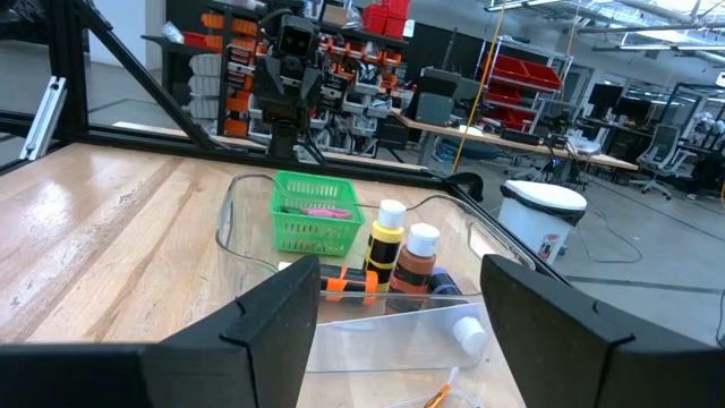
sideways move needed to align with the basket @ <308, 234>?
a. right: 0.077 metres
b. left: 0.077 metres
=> b
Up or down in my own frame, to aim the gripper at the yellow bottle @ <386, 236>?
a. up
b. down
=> b
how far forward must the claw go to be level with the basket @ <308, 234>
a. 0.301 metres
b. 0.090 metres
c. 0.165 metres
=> a
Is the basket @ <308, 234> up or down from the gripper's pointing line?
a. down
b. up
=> a
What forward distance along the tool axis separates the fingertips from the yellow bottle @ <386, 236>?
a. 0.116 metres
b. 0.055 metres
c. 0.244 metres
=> c
